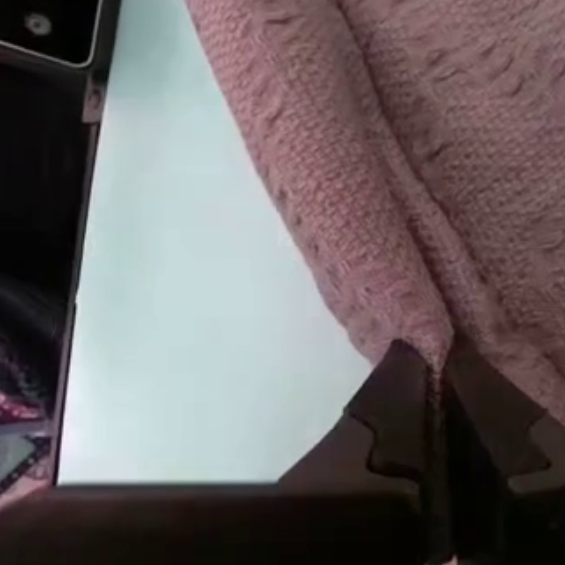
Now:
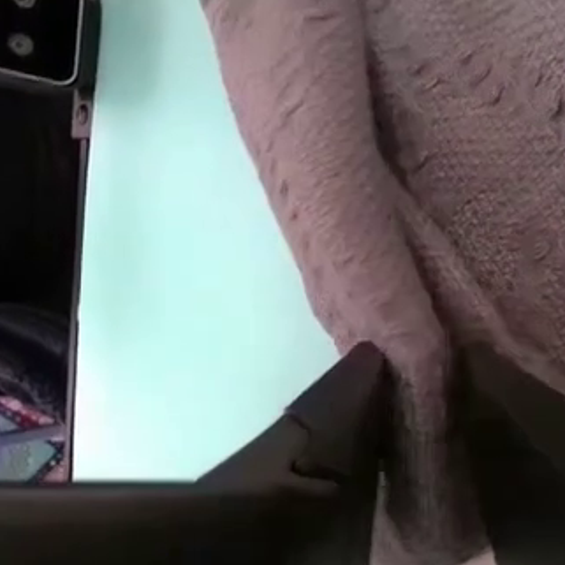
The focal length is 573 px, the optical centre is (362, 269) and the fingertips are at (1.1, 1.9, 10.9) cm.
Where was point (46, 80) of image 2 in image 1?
[63, 61]
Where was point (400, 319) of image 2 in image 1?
[422, 307]
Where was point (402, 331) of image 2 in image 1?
[425, 319]
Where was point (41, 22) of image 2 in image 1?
[60, 3]
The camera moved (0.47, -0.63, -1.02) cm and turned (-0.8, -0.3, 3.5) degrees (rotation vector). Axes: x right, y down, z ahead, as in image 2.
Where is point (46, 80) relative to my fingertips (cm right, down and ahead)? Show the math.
Same point in image 1: (63, 61)
Lens distortion: small
Without the rotation = (63, 61) rotated by (0.8, 0.3, -3.5) degrees = (53, 71)
Disparity in y = 71 - 80 = -9 px, too small to triangulate
Depth by eye ≈ 24.1 cm
Right of the camera ≈ -13.4 cm
Down from the camera ≈ -8.1 cm
Offset = (right, down, depth) - fingertips = (-13.4, -8.1, 24.1) - (1.1, 1.9, 10.9) = (-14.5, -10.0, 13.2) cm
Between the fingers? no
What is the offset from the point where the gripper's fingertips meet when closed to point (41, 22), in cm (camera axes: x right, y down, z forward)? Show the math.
Same point in image 1: (60, 3)
Lens distortion: small
Without the rotation = (60, 3) rotated by (0.8, 0.3, -3.5) degrees = (46, 13)
Disparity in y = 13 - 22 = -9 px, too small to triangulate
Depth by eye ≈ 23.9 cm
Right of the camera ≈ -13.6 cm
Down from the camera ≈ -10.5 cm
Offset = (right, down, depth) - fingertips = (-13.6, -10.5, 23.9) - (1.1, 1.9, 10.9) = (-14.7, -12.4, 13.0) cm
Between the fingers? no
